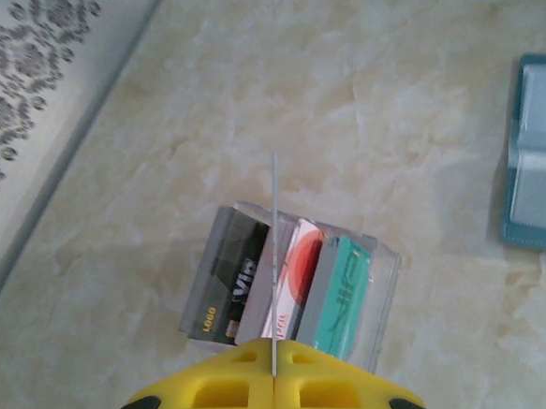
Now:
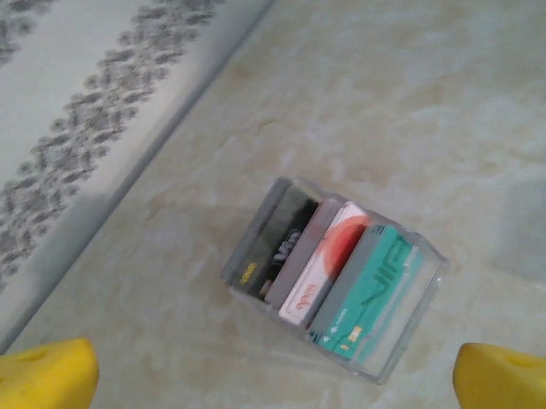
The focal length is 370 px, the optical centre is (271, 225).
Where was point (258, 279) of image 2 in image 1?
[220, 322]
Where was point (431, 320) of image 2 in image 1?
[397, 316]
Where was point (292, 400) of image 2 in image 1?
out of view
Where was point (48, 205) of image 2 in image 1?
out of view
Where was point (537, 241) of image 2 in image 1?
[470, 219]
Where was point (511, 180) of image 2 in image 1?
[436, 166]
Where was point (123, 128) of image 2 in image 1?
[2, 175]
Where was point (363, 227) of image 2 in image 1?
[320, 242]
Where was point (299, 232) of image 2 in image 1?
[253, 261]
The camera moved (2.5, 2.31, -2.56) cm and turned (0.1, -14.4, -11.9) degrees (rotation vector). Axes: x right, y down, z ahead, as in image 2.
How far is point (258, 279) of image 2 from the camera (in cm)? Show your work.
Same point in image 1: (220, 322)
Lens distortion: small
With the camera's turn undone = (220, 322) rotated by (-0.1, 14.4, 11.9) degrees = (294, 319)
Parallax in y = 319 - 279 = 40 px
Pixels from centre = 319 - 225 = 94 px
Depth = (focal length × move down - pixels from centre × move ahead) / parallax = (370 × 2.31 - 94 × (-2.56)) / 40 = (854.7 - (-240.64)) / 40 = 1095.34 / 40 = 27.4 cm
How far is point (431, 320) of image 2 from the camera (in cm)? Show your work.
Same point in image 1: (397, 316)
Lens distortion: small
With the camera's turn undone = (397, 316) rotated by (-0.1, 14.4, 11.9) degrees = (487, 365)
Parallax in x = 487 - 431 = 56 px
Pixels from centre = 487 - 271 = 216 px
Depth = (focal length × move right - pixels from centre × move ahead) / parallax = (370 × 2.5 - 216 × (-2.56)) / 56 = (925 - (-552.96)) / 56 = 1477.96 / 56 = 26.4 cm
